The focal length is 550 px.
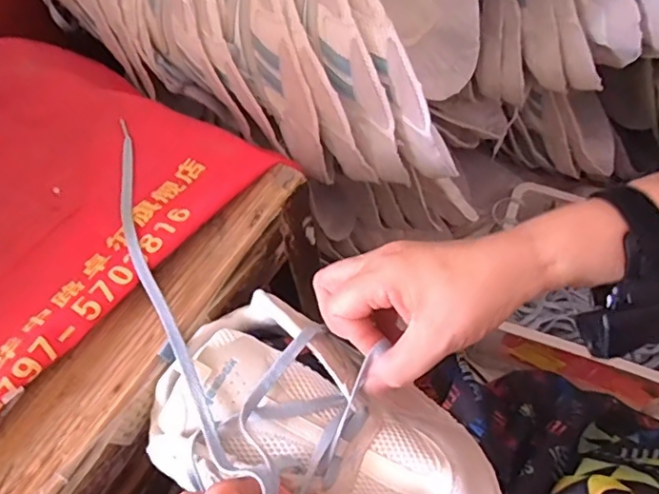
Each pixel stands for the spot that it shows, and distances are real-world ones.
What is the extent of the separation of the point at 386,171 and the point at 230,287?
8.26 inches

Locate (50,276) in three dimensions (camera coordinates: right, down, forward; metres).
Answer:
(-0.202, 0.022, 0.416)

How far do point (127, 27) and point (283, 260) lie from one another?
10.62 inches

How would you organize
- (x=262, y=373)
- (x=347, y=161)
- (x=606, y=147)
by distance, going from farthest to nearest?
1. (x=606, y=147)
2. (x=347, y=161)
3. (x=262, y=373)

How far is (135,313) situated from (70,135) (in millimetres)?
181

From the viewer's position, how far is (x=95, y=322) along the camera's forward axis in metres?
0.39

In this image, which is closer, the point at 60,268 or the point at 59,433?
the point at 59,433

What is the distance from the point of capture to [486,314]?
0.30 meters

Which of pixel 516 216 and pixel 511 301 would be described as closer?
pixel 511 301

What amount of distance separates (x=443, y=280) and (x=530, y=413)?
5.84 inches

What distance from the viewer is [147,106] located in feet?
1.66

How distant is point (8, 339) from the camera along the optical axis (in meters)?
0.39

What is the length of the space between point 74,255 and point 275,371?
19.0 cm

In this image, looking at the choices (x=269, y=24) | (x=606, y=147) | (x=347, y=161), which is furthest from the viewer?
(x=606, y=147)

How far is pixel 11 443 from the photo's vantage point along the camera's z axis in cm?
36.2

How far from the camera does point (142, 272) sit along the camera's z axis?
0.40m

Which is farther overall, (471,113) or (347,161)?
(471,113)

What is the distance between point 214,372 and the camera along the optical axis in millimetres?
350

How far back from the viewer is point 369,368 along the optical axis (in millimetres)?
331

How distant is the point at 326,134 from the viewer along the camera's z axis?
54.0 centimetres

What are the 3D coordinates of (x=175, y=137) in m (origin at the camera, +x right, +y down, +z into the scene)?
(-0.130, -0.093, 0.483)

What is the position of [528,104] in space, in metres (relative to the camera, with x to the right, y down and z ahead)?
(0.312, -0.224, 0.853)

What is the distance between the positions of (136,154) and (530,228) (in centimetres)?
32.5
